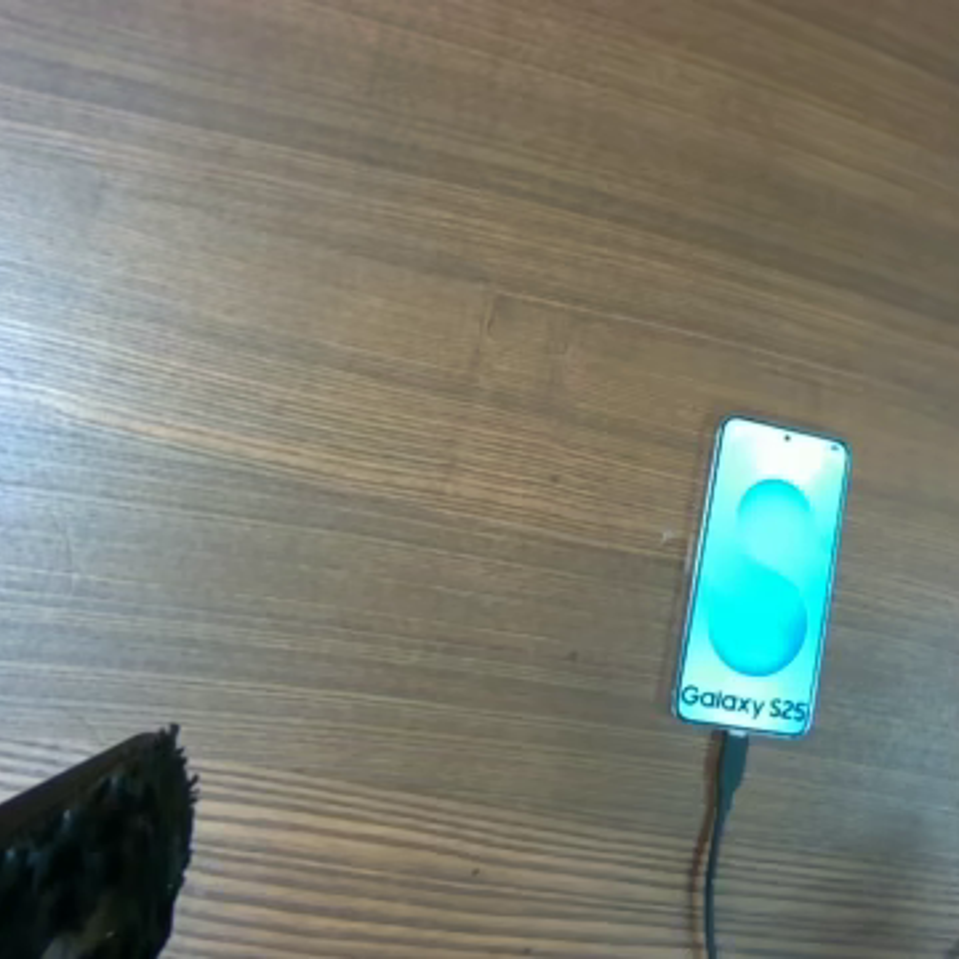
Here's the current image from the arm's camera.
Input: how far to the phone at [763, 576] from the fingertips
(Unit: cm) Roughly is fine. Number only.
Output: 33
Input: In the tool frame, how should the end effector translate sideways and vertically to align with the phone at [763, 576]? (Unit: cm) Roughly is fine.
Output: right by 7, then down by 15
